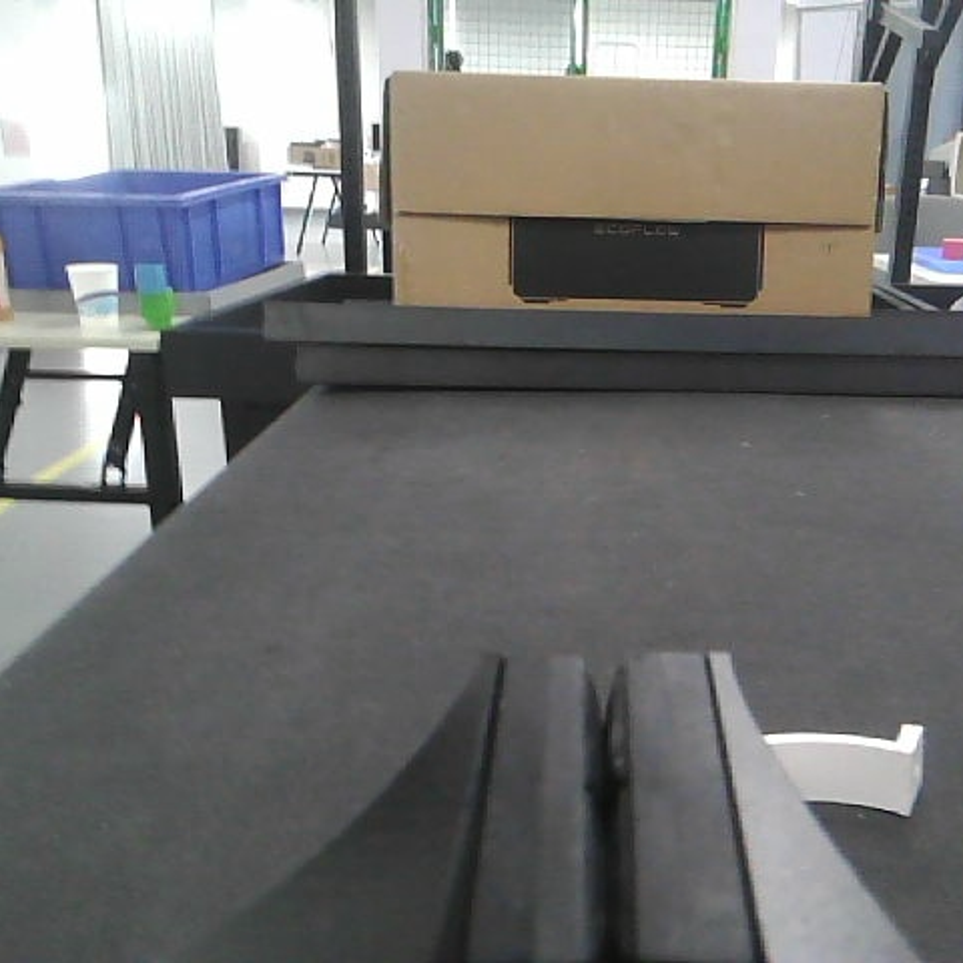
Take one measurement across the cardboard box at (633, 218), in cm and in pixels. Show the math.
Real span ≈ 21.4 cm
Opposite edges: (631, 308), (637, 82)
Apparent span = √((637 - 631)² + (308 - 82)²) = 226 px
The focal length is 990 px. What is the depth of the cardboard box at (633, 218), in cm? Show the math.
Distance = focal length × real span / apparent span = 990 × 21.4 / 226 = 93.7 cm
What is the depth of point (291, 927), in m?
0.072
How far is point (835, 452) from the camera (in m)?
0.797
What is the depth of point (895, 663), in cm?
47.9
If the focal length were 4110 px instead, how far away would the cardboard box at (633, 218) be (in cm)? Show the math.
Distance = focal length × real span / apparent span = 4110 × 21.4 / 226 = 389.2 cm
